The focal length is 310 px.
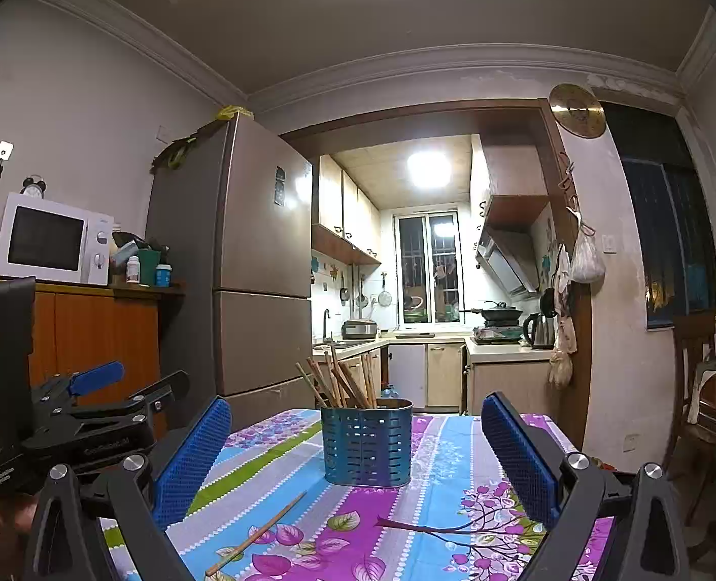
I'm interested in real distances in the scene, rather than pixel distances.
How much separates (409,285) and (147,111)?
126.61 inches

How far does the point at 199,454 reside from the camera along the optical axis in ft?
0.277

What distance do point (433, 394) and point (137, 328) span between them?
2767 mm

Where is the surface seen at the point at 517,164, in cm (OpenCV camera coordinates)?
(92.6, -74.4, 154.9)

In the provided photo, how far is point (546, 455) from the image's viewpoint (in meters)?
0.072

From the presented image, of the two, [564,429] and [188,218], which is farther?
[564,429]

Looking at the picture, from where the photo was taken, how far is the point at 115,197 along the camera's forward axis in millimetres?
1039

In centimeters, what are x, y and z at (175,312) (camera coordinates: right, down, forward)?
(-68.9, 7.5, 103.6)

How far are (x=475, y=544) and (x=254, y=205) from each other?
3.812 ft

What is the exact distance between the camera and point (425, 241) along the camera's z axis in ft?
12.113

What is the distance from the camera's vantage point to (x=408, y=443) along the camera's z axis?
1.468 feet

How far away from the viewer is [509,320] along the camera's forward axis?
2.049 metres

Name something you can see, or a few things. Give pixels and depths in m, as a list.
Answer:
- single wooden chopstick (256,535): 0.285 m
- refrigerator (254,263): 1.089 m

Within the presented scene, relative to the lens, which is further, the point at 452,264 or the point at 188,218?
the point at 452,264

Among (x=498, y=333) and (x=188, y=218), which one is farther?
(x=498, y=333)

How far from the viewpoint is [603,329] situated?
3.590 ft

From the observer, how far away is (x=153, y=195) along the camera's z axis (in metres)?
1.219

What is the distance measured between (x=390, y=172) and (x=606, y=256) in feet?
6.840
